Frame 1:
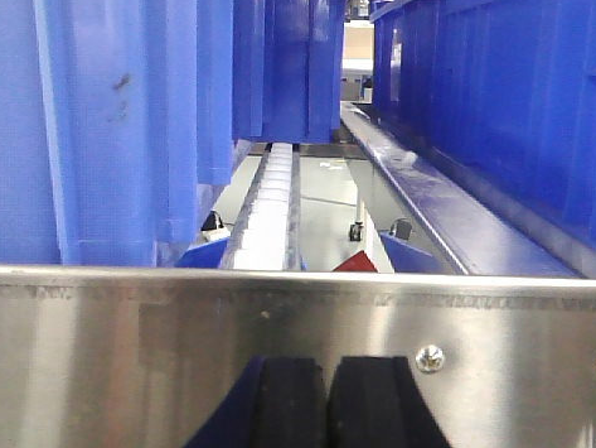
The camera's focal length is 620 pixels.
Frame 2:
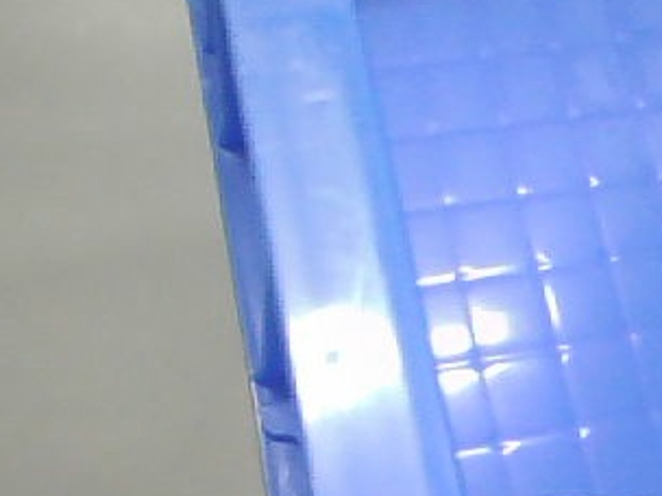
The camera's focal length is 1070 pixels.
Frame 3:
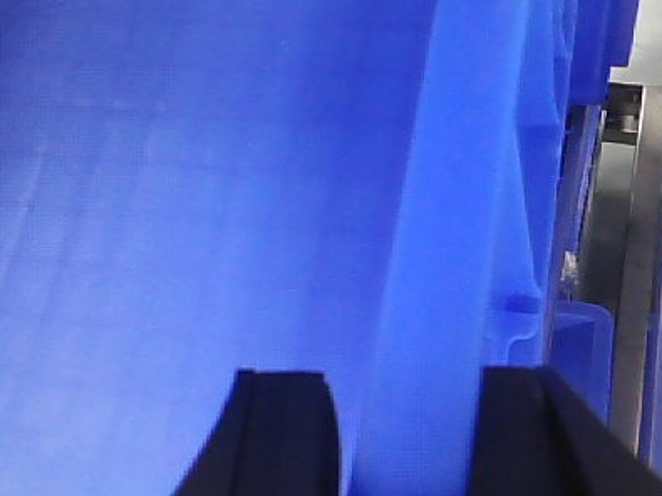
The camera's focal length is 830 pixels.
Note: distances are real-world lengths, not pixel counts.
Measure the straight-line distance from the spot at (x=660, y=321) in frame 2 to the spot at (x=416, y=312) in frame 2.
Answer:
Approx. 188 mm
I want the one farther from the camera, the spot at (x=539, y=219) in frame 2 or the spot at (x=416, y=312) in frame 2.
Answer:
The spot at (x=539, y=219) in frame 2
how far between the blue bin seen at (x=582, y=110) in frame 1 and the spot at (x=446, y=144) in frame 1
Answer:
Approx. 274 mm
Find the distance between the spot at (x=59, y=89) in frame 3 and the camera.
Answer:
Approx. 348 mm
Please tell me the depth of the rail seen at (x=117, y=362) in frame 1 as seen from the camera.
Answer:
Approx. 201 mm
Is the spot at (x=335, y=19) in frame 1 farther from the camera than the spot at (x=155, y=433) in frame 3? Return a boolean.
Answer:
True
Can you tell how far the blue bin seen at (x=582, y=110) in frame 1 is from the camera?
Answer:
Approx. 293 mm
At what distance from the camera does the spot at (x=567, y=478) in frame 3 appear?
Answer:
Approx. 89 mm
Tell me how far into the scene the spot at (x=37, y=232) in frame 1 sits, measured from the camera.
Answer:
Approx. 221 mm
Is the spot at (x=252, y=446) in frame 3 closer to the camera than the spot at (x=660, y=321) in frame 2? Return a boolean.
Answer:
True
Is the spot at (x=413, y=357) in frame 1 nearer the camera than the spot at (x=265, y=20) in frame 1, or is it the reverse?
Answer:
The spot at (x=413, y=357) in frame 1
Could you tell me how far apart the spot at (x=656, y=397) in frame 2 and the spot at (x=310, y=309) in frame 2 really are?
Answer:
Approx. 202 mm
